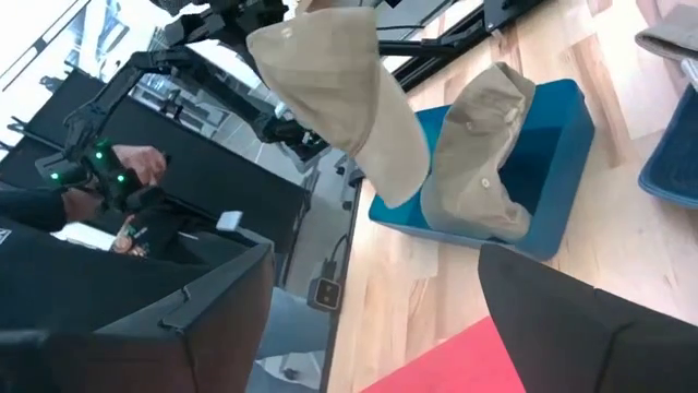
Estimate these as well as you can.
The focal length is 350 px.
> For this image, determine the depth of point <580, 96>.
It's roughly 35.7 cm from the lens.
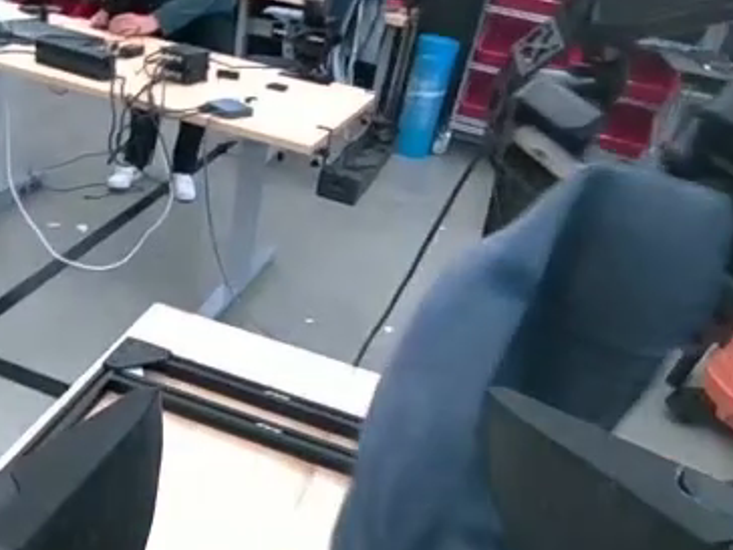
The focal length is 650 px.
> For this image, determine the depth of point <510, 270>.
It's roughly 14.5 cm from the lens.
